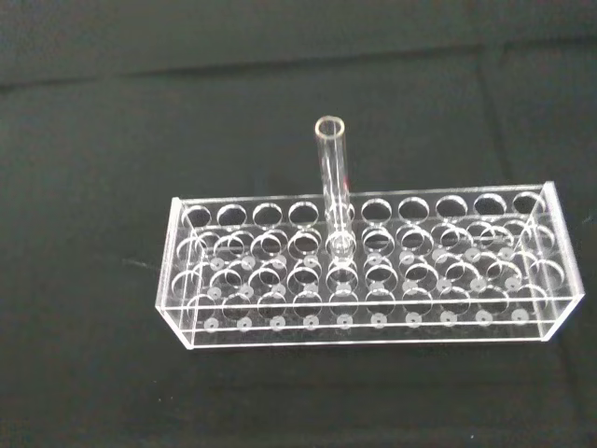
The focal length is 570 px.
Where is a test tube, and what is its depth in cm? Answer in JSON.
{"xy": [328, 126], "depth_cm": 30.9}
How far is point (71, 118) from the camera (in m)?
0.536
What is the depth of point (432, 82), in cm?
52.1
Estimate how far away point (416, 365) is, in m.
0.383
